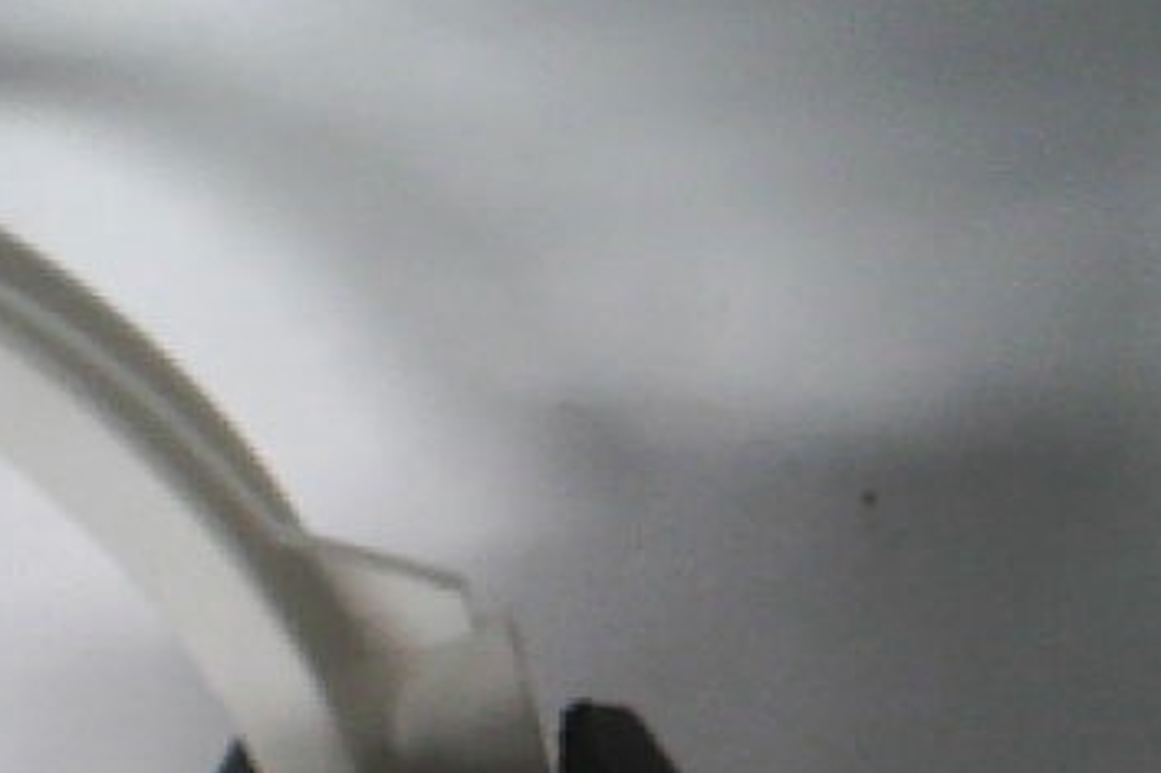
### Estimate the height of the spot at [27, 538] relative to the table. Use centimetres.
about 0.0 centimetres

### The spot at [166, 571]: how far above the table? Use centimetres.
about 7.3 centimetres

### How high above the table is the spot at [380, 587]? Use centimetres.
about 6.3 centimetres

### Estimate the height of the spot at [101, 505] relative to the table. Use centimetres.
about 7.3 centimetres

